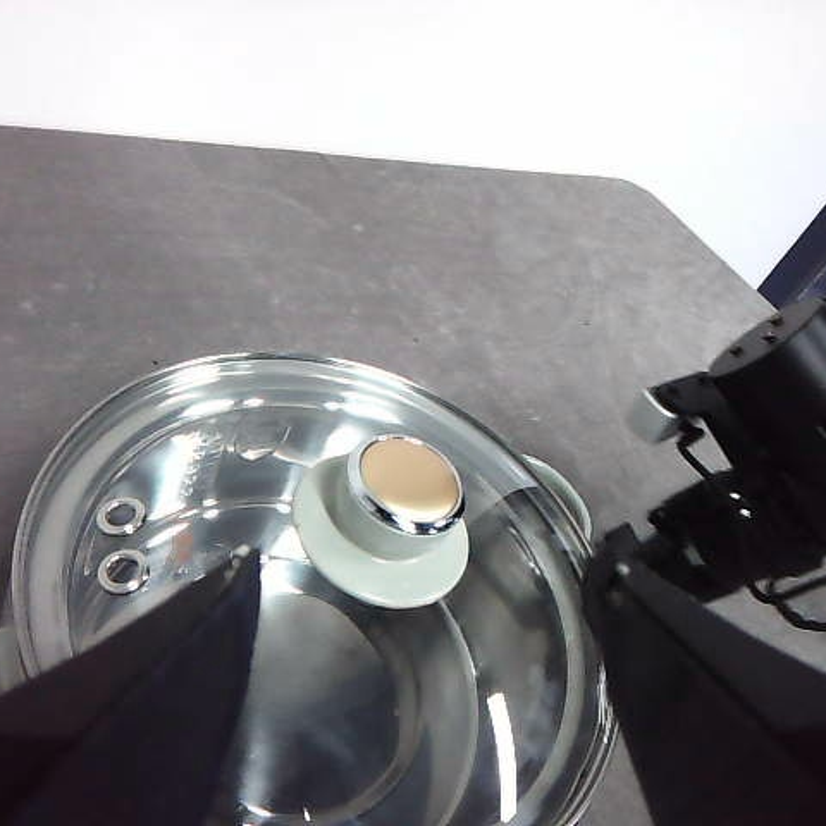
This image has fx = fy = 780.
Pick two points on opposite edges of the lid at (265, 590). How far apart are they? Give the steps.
Actual span ≈ 23.6 cm
Opposite edges: (12, 590), (577, 590)
Span in pixels = 577 − 12 = 565 px
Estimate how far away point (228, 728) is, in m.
0.117
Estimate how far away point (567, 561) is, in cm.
37.4
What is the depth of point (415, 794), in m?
0.363
